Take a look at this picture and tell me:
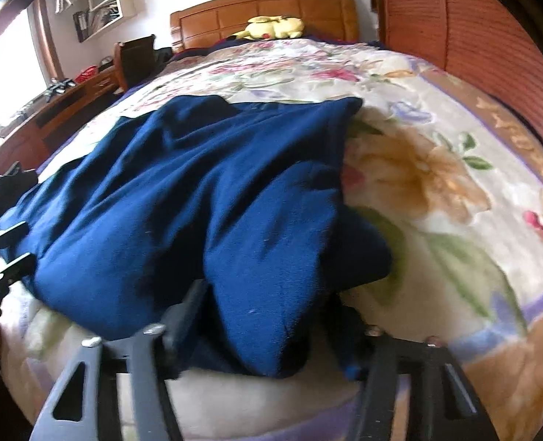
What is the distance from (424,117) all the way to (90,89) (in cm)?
184.2

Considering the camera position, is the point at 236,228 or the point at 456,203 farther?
the point at 456,203

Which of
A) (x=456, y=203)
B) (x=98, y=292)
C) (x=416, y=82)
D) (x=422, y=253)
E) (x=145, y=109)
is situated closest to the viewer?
(x=98, y=292)

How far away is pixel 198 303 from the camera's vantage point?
92 millimetres

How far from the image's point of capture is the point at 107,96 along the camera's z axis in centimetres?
122.4

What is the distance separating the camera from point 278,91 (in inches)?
16.70

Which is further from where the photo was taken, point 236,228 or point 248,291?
point 236,228

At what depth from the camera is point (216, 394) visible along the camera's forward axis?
0.098m

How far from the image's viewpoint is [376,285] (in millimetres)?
122

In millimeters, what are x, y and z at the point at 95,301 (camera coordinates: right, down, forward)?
(-110, 51, 107)

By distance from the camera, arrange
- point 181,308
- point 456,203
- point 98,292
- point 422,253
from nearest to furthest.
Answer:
point 181,308 → point 98,292 → point 422,253 → point 456,203

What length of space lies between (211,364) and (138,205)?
113 mm

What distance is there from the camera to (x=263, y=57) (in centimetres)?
91.4

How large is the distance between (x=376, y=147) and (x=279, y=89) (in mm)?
313

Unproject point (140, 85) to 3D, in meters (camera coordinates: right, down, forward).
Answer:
(-0.714, -0.750, 0.958)

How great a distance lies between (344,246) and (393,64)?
26.39 inches

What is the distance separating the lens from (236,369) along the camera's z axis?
0.098 meters

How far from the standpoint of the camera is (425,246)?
13.3cm

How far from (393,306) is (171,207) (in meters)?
0.151

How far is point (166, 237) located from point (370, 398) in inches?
5.18

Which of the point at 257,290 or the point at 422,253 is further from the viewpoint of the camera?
the point at 422,253

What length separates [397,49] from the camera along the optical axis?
868mm

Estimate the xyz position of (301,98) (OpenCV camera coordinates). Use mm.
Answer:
(57, -221, 375)
